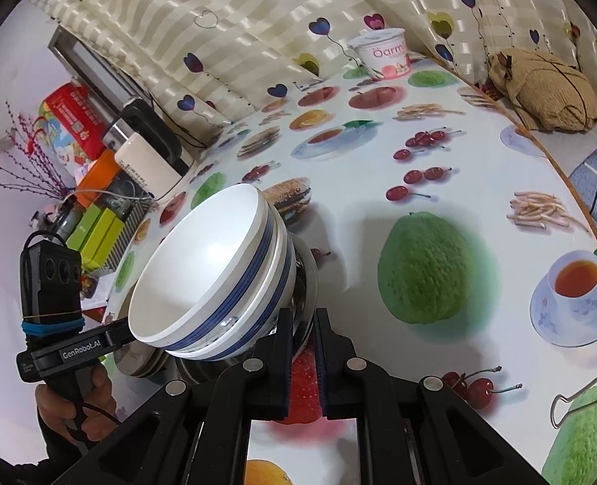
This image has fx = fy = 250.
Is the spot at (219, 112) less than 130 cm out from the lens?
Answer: yes
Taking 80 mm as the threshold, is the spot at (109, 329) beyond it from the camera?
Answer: yes
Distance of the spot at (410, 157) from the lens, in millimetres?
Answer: roughly 227 mm
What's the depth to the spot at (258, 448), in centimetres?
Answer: roughly 13.6 cm
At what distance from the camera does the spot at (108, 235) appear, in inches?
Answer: roughly 20.8 in
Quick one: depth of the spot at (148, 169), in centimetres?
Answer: roughly 46.6 cm
